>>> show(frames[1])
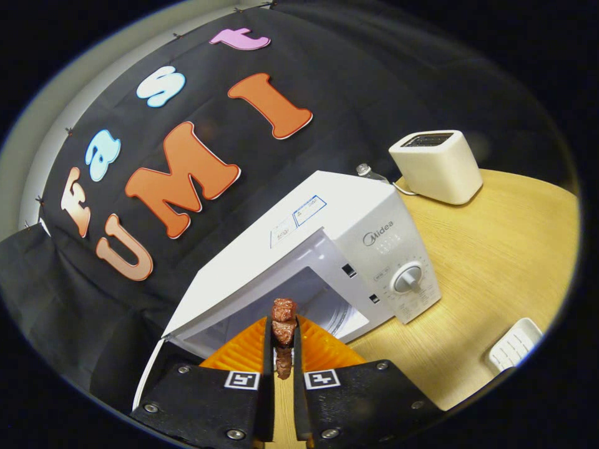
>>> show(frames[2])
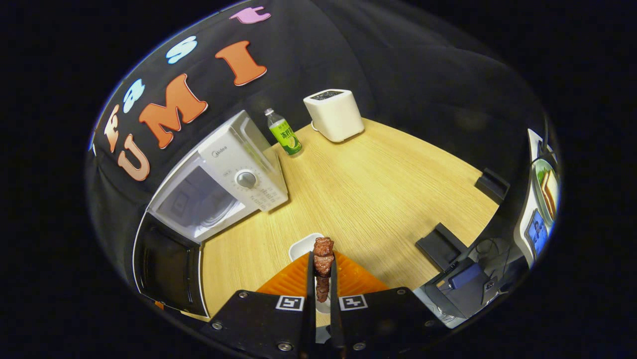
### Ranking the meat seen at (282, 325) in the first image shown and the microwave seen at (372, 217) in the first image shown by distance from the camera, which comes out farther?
the microwave

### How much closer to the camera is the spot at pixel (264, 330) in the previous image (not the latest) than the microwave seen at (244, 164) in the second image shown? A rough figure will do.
7 inches

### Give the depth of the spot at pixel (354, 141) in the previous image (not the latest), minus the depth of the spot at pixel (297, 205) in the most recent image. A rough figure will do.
9 inches

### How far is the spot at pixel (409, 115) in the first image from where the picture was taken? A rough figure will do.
roughly 23 inches

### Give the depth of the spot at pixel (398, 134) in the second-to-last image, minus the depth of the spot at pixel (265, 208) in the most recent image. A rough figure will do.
9 inches

